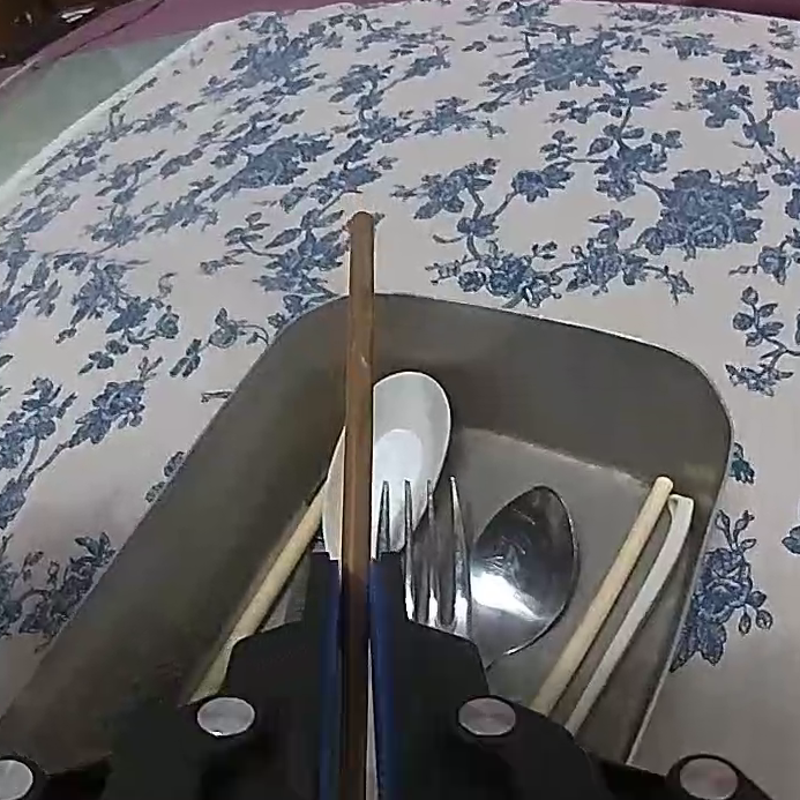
Give an estimate of the overall length of the spoon near column 526, row 563.

Probably 4.0 cm.

Need depth of the thin brown chopstick near column 359, row 335 from the camera.

15.1 cm, roughly.

